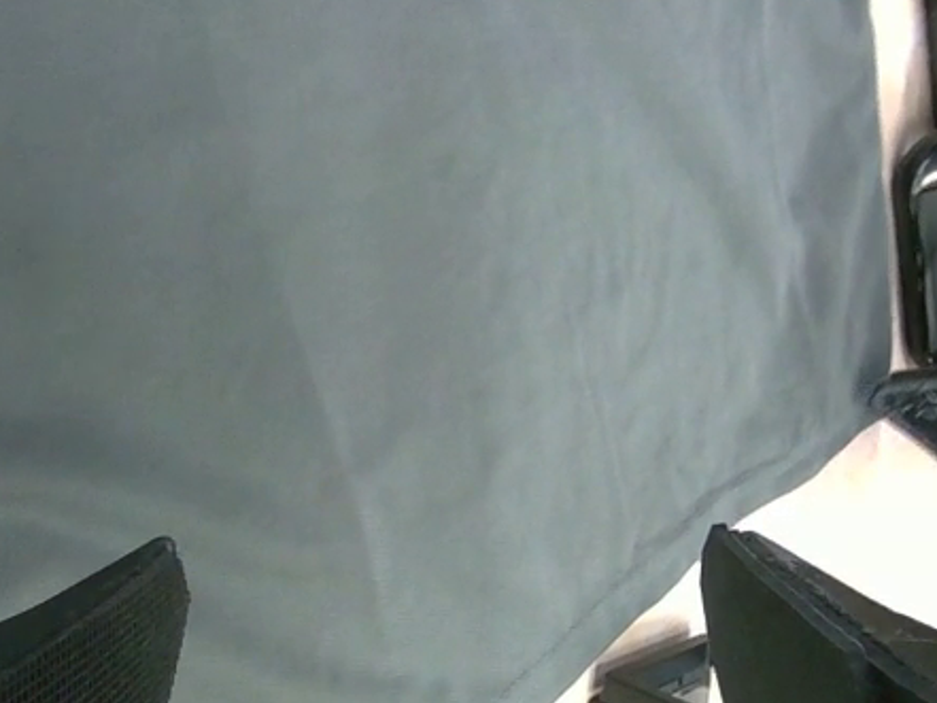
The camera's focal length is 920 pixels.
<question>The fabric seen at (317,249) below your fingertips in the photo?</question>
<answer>no</answer>
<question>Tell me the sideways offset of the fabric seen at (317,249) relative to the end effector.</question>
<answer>left: 3.4 cm</answer>
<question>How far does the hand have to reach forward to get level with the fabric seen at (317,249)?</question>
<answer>about 10.0 cm</answer>
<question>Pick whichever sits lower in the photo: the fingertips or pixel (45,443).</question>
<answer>the fingertips</answer>
